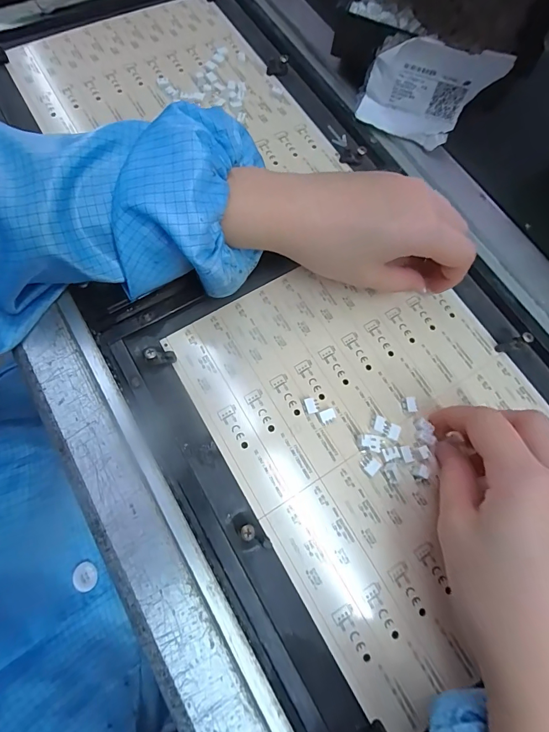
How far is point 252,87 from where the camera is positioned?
32.5 cm

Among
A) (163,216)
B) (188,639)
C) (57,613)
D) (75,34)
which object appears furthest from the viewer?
(75,34)

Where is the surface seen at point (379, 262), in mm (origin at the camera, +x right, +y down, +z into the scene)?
(63, -64, 232)

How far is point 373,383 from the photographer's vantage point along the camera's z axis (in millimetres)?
272

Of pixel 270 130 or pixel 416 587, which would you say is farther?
pixel 270 130

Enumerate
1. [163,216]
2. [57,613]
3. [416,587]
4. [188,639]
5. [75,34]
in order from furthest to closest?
[75,34] > [57,613] > [416,587] > [188,639] > [163,216]

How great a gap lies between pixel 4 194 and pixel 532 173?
0.42 metres

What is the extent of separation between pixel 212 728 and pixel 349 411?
17.8 cm

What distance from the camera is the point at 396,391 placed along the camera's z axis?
272 mm

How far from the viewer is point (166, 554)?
22.3cm

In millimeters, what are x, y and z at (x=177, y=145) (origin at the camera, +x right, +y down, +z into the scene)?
(-50, -113, 183)

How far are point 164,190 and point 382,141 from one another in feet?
0.74

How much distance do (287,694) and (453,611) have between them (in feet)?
0.34

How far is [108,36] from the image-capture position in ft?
1.03

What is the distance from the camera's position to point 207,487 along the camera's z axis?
24.4cm

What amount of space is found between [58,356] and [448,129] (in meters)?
0.34

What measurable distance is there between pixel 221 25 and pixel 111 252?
0.992 feet

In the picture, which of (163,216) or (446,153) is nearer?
(163,216)

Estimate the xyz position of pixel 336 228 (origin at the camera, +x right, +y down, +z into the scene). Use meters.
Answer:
(0.034, -0.078, 0.212)

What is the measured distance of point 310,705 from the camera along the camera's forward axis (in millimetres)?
222

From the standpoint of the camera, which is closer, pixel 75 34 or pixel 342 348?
pixel 342 348

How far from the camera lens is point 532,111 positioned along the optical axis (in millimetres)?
350

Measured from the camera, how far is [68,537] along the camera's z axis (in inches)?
12.20
